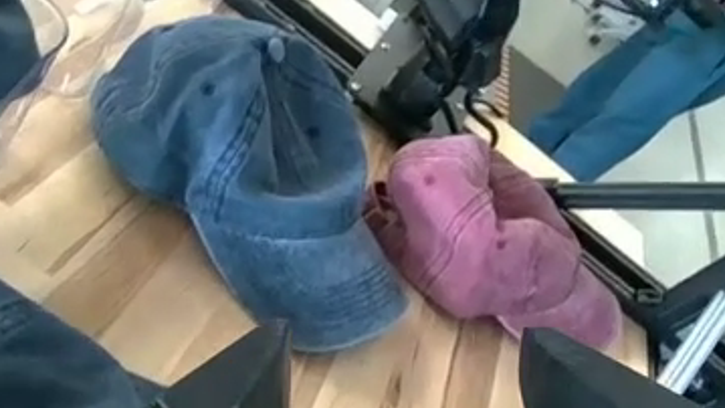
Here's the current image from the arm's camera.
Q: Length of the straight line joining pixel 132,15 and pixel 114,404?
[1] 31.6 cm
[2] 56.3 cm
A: [1]
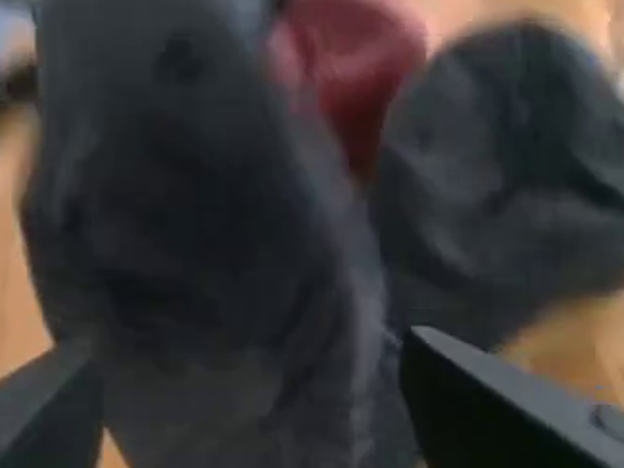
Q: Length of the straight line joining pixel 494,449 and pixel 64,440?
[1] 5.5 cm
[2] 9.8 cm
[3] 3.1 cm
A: [1]
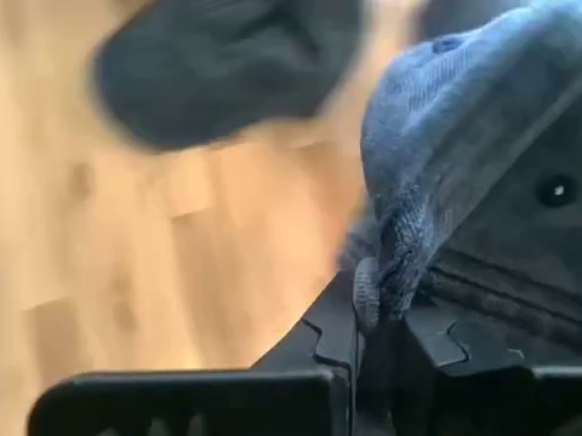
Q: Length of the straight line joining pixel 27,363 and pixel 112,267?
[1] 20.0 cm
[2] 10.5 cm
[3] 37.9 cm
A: [2]
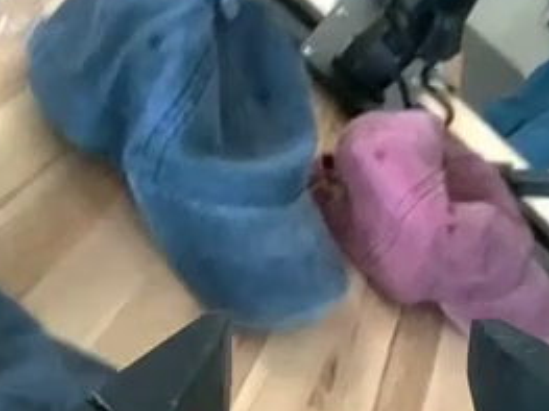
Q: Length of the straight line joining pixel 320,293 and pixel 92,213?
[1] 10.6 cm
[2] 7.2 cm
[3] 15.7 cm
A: [3]
